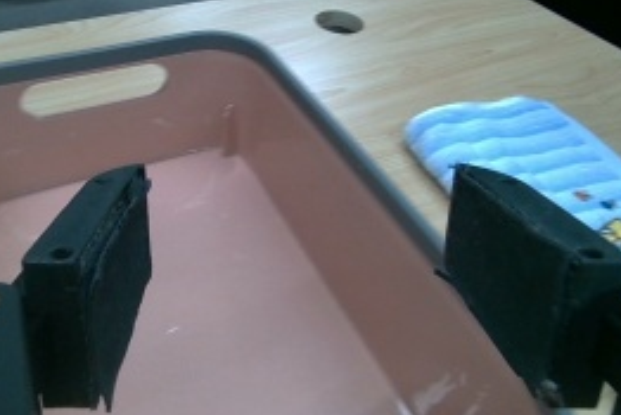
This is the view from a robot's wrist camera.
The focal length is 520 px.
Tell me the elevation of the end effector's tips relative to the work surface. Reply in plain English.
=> The drop is 160 millimeters.
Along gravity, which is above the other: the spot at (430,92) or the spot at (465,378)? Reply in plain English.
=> It's the spot at (465,378).
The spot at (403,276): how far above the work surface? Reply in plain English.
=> Its height is 62 millimeters.
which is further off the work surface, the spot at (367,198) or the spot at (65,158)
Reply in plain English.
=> It's the spot at (367,198).
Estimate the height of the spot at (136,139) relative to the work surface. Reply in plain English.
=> Its height is 26 millimeters.
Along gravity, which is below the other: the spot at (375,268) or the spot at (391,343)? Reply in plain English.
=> It's the spot at (391,343).
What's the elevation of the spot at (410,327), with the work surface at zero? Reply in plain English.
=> Its height is 45 millimeters.
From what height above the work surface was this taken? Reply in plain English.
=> It's 243 millimeters up.
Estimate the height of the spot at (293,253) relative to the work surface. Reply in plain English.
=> Its height is 0 millimeters.
